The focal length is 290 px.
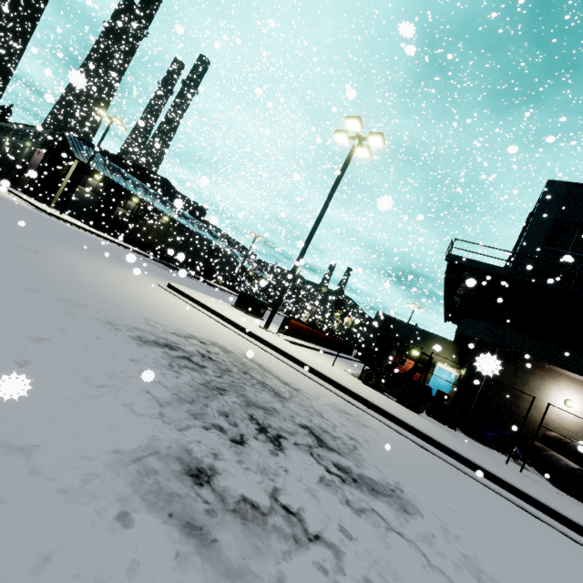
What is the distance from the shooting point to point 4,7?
9.80 m

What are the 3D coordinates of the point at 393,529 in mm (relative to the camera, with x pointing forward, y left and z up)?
(2863, -1007, -2340)

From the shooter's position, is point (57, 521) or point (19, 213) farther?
point (19, 213)

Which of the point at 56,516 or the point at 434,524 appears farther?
the point at 434,524

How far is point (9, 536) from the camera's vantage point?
1.33 metres

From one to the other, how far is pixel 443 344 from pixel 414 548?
81.6 feet

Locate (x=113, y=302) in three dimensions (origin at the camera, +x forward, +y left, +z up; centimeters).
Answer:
(620, 379, -24)

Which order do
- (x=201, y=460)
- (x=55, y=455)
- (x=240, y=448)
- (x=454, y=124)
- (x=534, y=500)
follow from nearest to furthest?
(x=55, y=455), (x=201, y=460), (x=240, y=448), (x=534, y=500), (x=454, y=124)

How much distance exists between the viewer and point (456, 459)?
6684 mm

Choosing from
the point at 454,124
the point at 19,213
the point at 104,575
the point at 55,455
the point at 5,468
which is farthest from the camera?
the point at 19,213

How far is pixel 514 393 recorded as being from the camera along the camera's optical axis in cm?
1544

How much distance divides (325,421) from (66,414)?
4.01 m

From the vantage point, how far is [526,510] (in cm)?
568

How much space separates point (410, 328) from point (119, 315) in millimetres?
24975

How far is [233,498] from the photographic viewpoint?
222 centimetres

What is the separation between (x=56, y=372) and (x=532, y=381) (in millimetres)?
19780

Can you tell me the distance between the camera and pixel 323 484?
308cm

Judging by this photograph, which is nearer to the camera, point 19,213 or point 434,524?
point 434,524

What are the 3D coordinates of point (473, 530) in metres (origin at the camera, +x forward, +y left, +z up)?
(3.69, -2.30, -3.03)

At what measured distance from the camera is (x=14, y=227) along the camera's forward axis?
952 centimetres

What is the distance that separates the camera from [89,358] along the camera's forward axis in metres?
3.29

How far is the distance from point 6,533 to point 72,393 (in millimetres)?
1363

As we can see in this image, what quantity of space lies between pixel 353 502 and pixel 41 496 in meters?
2.68
